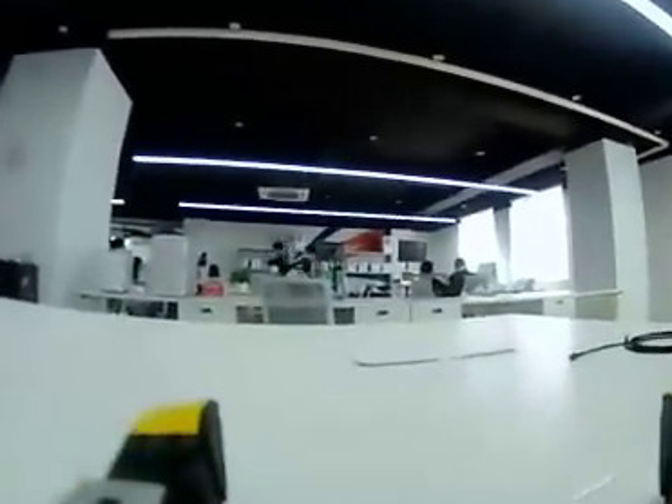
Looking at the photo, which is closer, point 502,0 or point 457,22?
point 502,0

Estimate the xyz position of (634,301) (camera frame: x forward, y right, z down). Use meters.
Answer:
(3.648, 3.635, 0.705)

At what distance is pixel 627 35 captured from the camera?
214.4 centimetres

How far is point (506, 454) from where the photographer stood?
232mm

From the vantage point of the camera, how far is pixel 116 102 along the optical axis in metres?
2.989

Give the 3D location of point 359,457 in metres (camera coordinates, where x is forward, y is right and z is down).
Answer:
(0.258, 0.009, 0.154)

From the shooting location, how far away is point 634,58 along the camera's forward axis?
239.3 centimetres

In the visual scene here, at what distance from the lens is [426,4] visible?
2.335 m

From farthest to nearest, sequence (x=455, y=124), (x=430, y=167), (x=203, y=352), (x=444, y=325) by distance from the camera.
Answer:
(x=430, y=167), (x=455, y=124), (x=444, y=325), (x=203, y=352)

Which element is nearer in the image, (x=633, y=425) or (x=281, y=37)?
(x=633, y=425)

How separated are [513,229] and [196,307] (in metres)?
5.252

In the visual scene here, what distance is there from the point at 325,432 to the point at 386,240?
20.211 ft

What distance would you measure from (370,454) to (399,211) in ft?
20.892

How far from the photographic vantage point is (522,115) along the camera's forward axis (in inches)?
147.81

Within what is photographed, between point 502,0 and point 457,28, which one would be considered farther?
point 457,28

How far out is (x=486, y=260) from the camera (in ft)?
19.896

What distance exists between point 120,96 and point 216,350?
341.5 cm

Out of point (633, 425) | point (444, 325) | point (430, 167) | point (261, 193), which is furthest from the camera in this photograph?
point (261, 193)

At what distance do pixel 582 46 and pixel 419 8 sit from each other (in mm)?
1521

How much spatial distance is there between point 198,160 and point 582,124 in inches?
201.35

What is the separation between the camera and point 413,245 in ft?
19.316

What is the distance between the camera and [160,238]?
245.1 centimetres

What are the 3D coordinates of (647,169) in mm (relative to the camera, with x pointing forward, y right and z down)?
(4209, 4585, -1214)
